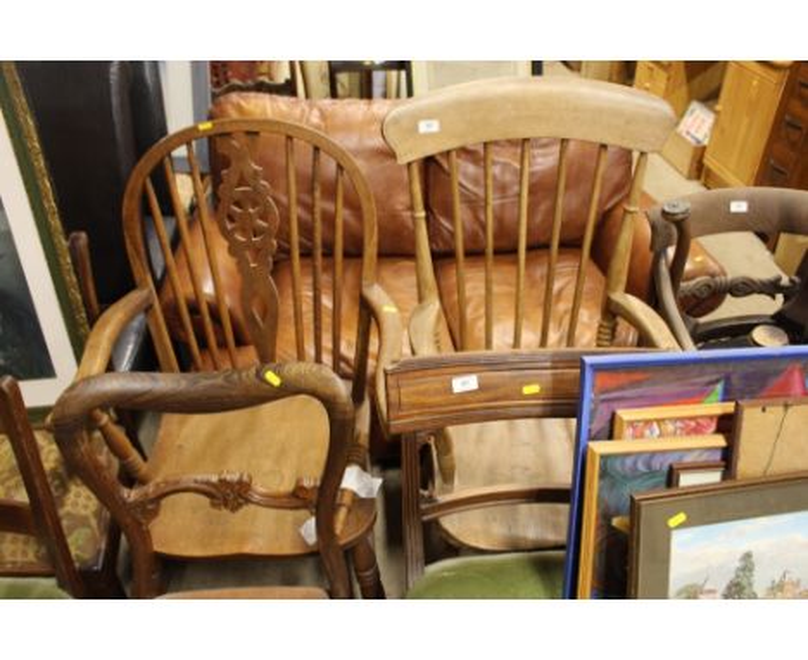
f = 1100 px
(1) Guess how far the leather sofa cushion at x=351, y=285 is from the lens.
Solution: 106.8 inches.
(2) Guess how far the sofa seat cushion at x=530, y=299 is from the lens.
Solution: 103.4 inches.
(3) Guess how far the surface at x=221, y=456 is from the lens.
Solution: 84.0 inches.
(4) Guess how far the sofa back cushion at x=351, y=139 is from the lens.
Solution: 105.2 inches.
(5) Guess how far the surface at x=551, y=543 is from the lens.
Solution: 77.3 inches.
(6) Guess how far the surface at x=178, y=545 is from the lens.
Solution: 78.2 inches.
